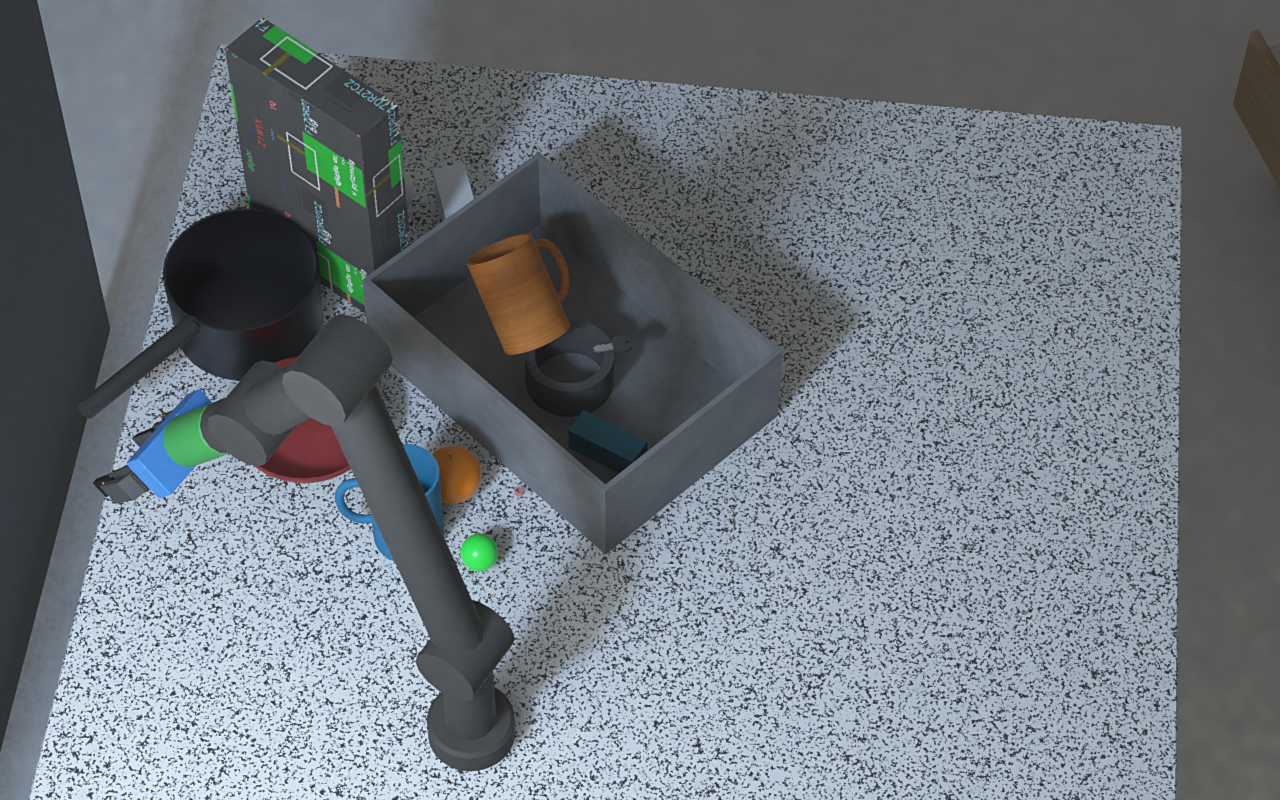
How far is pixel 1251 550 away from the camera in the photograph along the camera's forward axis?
4.01m

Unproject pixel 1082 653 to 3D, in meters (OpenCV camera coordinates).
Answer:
(0.459, 0.263, 3.205)

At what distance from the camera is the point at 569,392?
131.28 inches

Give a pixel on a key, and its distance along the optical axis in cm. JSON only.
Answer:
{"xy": [616, 345], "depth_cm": 336.4}

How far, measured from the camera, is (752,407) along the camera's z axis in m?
3.31

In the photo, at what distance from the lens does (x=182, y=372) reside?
3.41 meters

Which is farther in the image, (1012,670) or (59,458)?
(59,458)

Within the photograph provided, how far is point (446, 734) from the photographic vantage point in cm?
310.5

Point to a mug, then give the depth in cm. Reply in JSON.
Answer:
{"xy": [521, 292], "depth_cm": 329.3}

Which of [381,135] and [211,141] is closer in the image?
[381,135]

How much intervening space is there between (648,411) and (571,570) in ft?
0.72

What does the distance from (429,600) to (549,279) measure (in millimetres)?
524

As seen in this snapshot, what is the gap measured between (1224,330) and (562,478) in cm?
132.7

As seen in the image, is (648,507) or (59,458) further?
(59,458)

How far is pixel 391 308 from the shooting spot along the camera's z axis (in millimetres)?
3317

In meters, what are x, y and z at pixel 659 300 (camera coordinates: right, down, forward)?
(0.022, -0.110, 3.415)

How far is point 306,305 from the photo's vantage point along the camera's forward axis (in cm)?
335.6

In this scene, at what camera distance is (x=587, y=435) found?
130.57 inches

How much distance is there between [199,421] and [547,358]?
1.840 ft
